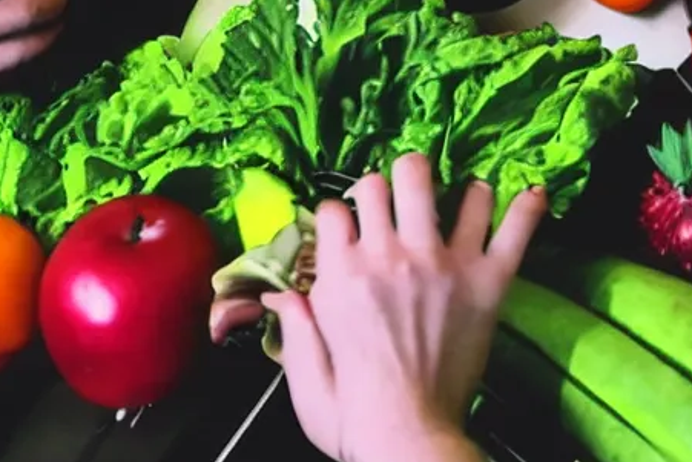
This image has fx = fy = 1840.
**Question:** Please work out how wide the red apple located at (x=128, y=300) is. I need it in inches. Format: JSON
**Answer:** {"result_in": 2.8}

**Question:** Distance, the green zucchini located at (x=657, y=402) to the red apple located at (x=128, y=300), in inches? Format: JSON
**Answer:** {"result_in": 8.7}

**Question:** Need depth of the red apple located at (x=128, y=300) from the camera. I need it in inches. Format: JSON
**Answer:** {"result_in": 30.4}

